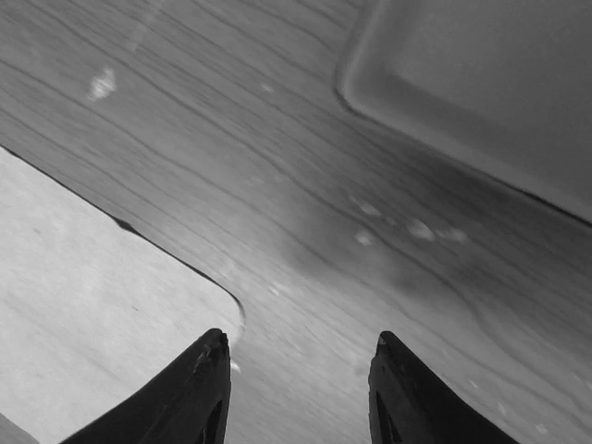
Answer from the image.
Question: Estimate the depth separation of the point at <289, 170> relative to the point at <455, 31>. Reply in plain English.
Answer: It's 2.2 centimeters deeper.

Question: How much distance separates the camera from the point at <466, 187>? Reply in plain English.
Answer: Somewhere near 10.0 centimeters.

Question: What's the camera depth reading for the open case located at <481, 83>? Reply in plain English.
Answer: Somewhere near 9.1 centimeters.

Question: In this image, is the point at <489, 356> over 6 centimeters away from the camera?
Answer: Yep.

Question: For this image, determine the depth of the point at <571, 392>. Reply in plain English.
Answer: The camera is 10.7 centimeters from the point at <571, 392>.

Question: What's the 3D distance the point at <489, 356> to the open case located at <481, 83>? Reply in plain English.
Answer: 8.0 centimeters or so.

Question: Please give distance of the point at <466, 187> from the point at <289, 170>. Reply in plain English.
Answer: Approximately 5.1 centimeters.

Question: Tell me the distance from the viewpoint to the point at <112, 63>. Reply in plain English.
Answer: It's about 11.8 centimeters away.

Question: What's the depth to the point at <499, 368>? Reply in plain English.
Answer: Maybe 11.1 centimeters.

